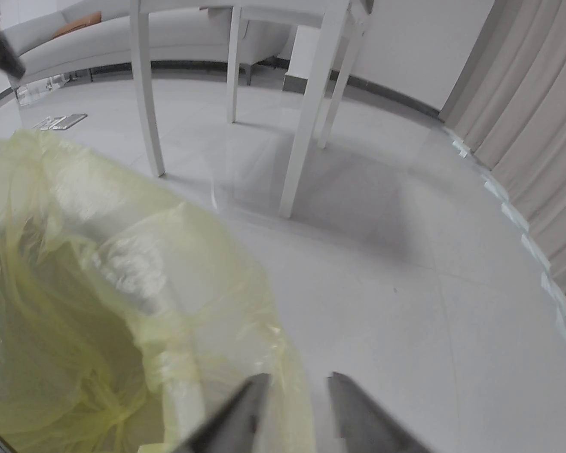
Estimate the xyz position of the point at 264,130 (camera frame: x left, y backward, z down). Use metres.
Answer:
(0.065, -0.758, -0.336)

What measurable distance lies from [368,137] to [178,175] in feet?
2.500

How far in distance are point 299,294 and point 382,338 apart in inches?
6.22

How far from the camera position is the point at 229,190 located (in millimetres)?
507

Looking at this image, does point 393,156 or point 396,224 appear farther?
point 393,156

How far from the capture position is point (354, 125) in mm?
959

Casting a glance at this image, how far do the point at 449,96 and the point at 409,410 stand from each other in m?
2.278

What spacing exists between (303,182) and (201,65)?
1.349 m

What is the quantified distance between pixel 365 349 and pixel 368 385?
0.056m

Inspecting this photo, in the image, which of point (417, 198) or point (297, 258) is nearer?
point (297, 258)

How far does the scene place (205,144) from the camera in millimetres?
639

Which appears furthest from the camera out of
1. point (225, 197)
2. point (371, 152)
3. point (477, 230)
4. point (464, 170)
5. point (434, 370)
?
point (464, 170)

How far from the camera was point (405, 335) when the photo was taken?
32.1cm

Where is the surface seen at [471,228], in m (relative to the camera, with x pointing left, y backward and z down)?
(-0.623, -0.595, -0.016)

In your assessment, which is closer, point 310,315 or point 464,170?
point 310,315

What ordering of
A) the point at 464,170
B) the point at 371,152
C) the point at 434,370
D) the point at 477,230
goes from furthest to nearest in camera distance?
the point at 464,170
the point at 371,152
the point at 477,230
the point at 434,370

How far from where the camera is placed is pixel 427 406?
0.235m

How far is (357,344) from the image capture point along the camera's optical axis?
0.302 m

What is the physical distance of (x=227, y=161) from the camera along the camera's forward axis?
588mm

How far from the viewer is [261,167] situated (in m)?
0.590

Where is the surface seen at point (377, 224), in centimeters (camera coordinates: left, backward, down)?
(-22.7, -50.7, -0.8)

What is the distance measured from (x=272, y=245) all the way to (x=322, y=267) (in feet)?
0.339

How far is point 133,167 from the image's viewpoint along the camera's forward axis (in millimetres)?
530
